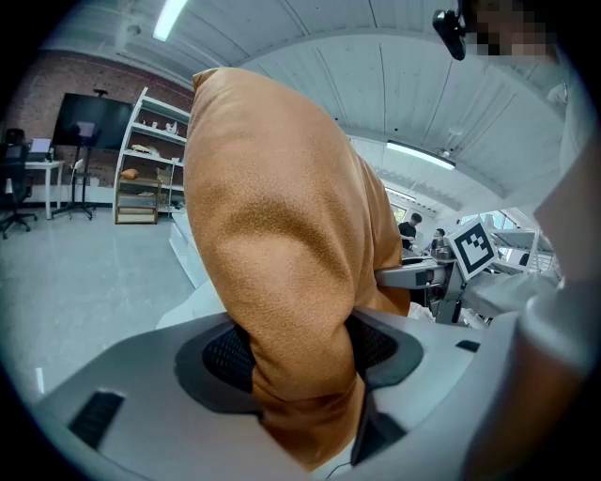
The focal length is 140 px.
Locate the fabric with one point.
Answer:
(292,310)

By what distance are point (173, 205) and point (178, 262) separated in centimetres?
173.6

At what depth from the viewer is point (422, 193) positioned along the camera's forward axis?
126.09 inches

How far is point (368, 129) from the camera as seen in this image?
212.1cm

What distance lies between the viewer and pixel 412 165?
2539mm

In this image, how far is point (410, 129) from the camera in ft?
5.154

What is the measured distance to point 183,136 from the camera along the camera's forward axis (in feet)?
6.254

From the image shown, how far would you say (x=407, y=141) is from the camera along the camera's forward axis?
73.21 inches

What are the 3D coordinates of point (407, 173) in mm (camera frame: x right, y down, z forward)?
(2778, -1750, 3003)

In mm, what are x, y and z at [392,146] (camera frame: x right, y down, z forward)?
(1481, -1530, 1823)

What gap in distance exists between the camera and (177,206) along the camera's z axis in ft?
7.160

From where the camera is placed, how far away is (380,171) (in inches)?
144.70
